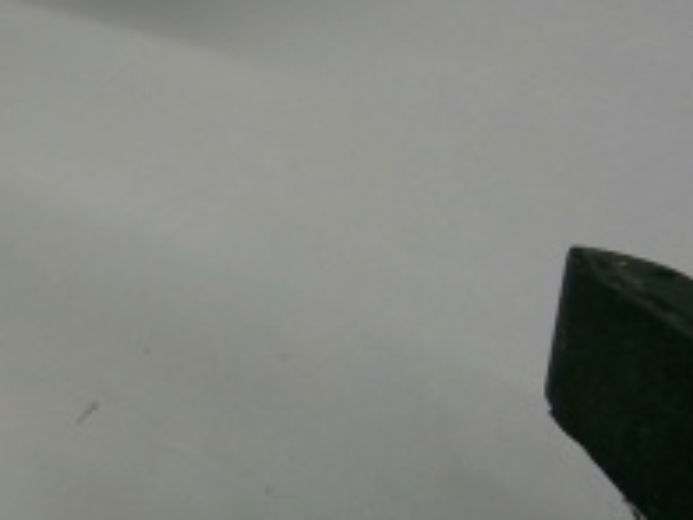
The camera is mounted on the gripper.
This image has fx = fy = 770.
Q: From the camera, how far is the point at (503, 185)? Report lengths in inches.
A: That's 8.2 inches.
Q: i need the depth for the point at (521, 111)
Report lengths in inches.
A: Roughly 9.0 inches.
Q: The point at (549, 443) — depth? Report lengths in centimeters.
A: Maybe 16.2 centimeters.
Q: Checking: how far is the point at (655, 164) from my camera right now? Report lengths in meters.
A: The depth is 0.216 meters.
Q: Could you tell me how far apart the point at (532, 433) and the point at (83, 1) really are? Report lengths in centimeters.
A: 21.0 centimeters
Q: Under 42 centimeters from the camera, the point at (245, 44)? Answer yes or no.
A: yes
